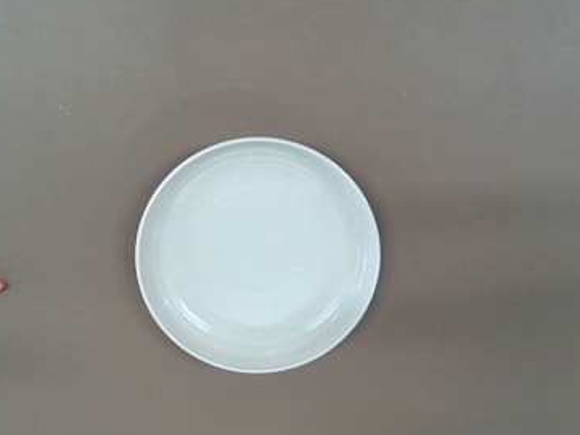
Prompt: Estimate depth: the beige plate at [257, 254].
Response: 522 mm

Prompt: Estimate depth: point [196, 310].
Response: 526 mm

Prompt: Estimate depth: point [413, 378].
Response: 559 mm

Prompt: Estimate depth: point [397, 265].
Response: 536 mm

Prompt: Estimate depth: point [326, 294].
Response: 530 mm

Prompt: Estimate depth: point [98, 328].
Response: 532 mm

